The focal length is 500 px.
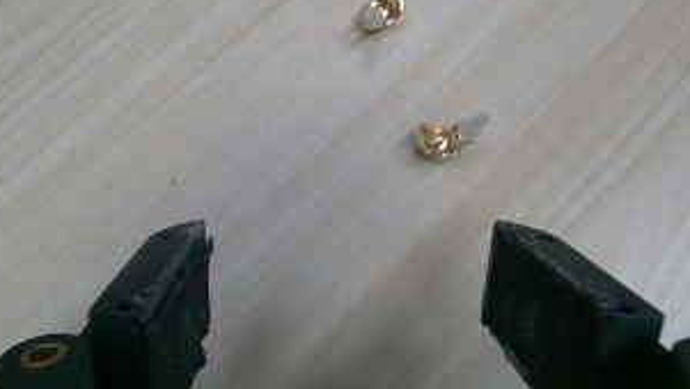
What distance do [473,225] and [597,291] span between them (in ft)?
0.207

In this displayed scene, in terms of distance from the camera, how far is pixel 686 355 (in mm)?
66

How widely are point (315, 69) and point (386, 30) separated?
2.6 cm

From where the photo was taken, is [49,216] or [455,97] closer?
[49,216]

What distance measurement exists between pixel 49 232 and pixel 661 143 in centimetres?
17.2

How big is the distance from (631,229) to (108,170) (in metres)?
0.144

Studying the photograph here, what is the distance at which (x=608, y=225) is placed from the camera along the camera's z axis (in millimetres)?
138

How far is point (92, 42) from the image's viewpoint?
15.2 centimetres

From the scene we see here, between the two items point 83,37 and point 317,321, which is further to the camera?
point 83,37

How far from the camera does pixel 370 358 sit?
12.2 cm

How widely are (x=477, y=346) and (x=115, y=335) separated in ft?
0.295

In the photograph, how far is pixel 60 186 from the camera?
0.438 ft

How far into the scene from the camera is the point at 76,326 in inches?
4.71

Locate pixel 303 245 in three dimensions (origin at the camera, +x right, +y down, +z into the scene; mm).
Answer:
(-11, 14, 131)

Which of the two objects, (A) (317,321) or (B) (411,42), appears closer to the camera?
(A) (317,321)

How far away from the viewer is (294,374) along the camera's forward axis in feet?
0.390

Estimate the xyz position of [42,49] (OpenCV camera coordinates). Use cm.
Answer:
(-9.4, -4.5, 15.0)

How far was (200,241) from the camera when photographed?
3.61 inches

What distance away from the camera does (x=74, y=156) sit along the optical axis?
0.137 meters

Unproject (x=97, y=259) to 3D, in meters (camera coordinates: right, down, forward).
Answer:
(-0.066, 0.017, 0.127)

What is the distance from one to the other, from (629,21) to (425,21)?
6.3 centimetres
